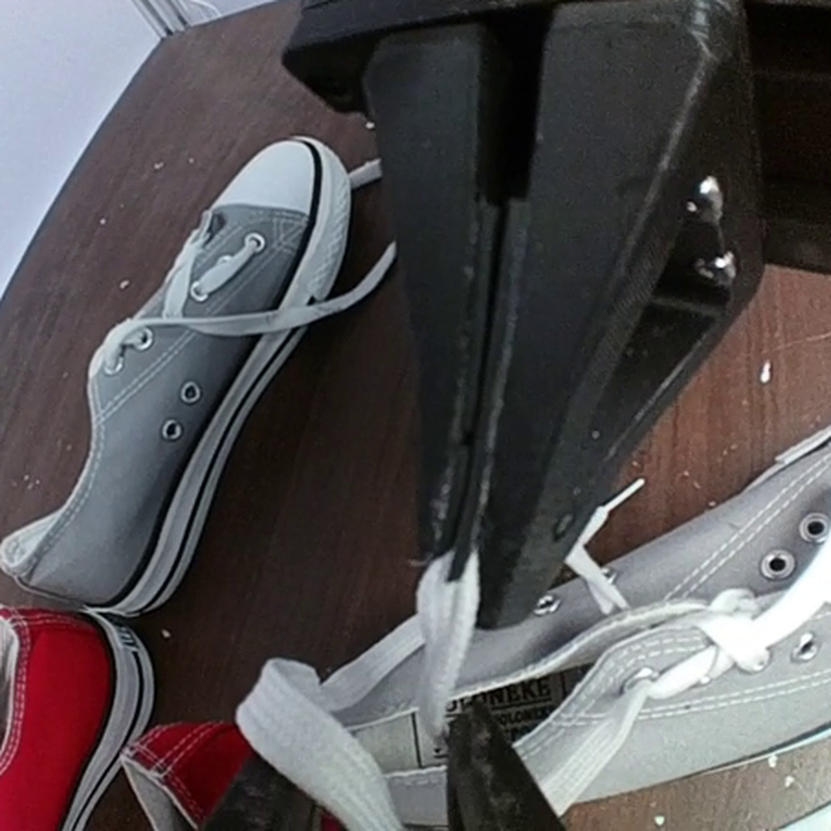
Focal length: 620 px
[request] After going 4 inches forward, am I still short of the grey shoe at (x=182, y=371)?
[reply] Yes.
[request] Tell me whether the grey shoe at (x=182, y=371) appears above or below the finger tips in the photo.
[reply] Above.
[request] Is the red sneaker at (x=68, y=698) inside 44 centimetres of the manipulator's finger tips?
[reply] Yes.
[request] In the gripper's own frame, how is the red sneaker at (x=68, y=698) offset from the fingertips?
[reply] 4.8 inches to the left / 4.0 inches down / 3.0 inches forward.
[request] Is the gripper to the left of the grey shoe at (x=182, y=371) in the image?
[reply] No.
